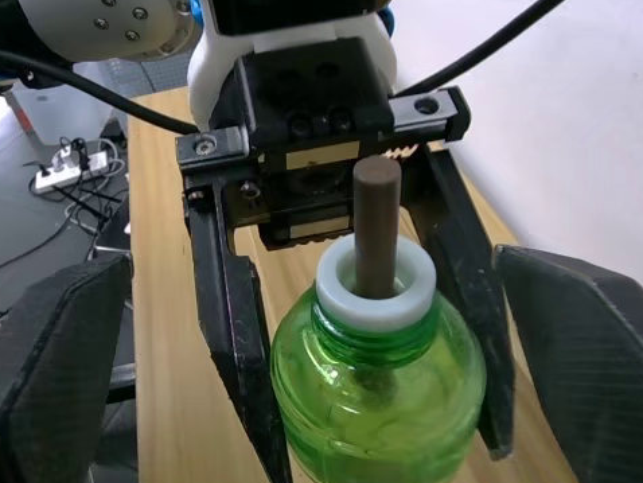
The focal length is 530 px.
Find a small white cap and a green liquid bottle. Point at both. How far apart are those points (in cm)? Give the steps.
Small white cap: at (392, 314), depth ≈ 8.6 cm
Green liquid bottle: at (380, 380), depth ≈ 9.7 cm
Difference across the image ≈ 1.4 cm
Depth difference = 9.7 - 8.6 = 1.1 cm
Straight-line distance = sqrt(difference across the image^2 + depth difference^2) = sqrt(1.4^2 + 1.1^2) = 1.8 cm
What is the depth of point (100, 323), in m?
0.085
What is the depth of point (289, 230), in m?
0.159
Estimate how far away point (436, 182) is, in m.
0.139
